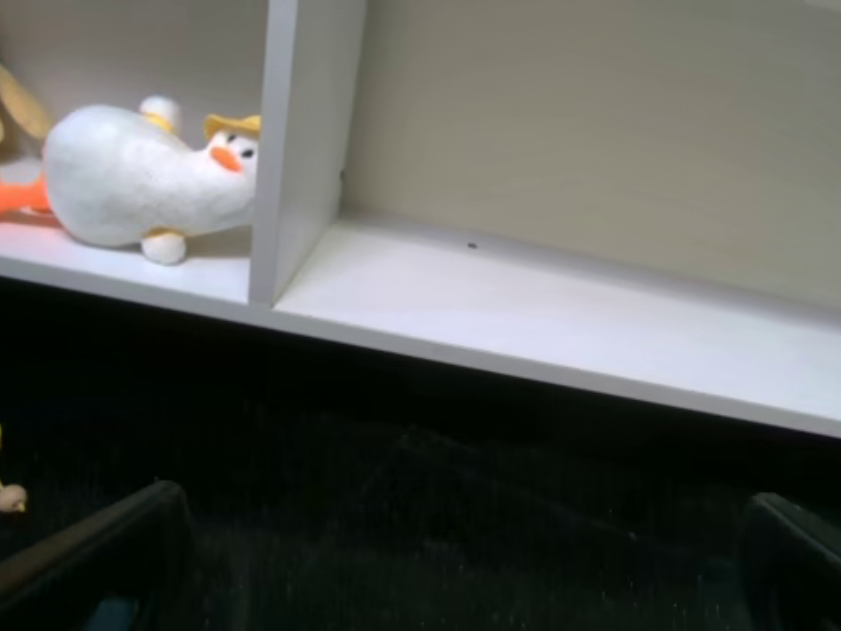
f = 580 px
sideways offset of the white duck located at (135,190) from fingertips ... 170 mm left.
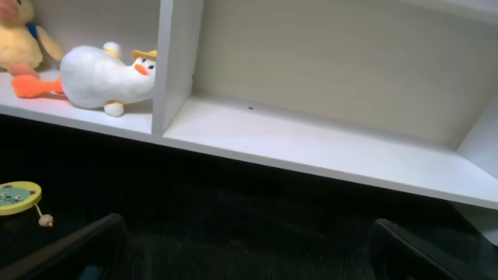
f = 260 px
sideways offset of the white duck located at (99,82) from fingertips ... 172 mm left.
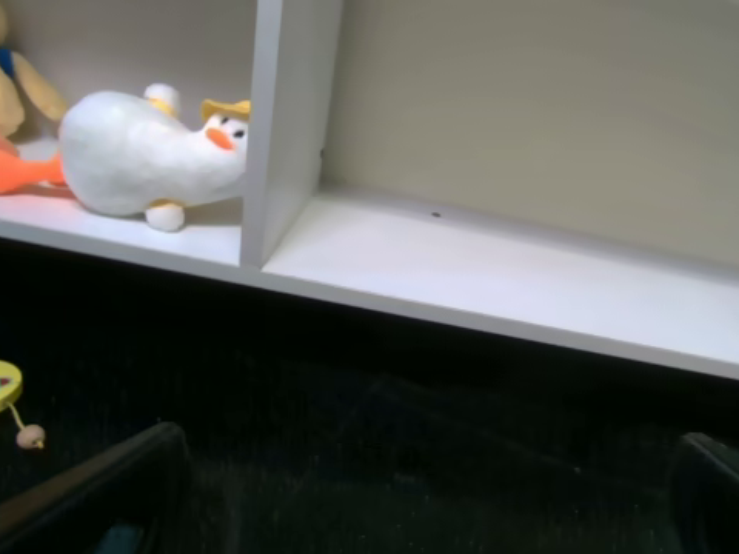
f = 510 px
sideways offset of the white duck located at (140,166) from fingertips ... 169 mm left.
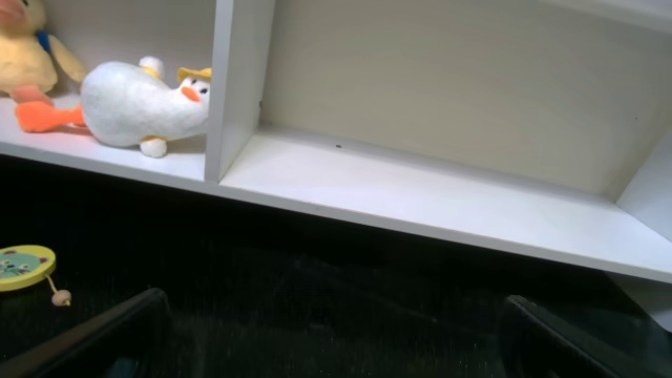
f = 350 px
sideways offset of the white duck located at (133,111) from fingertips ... 172 mm left.
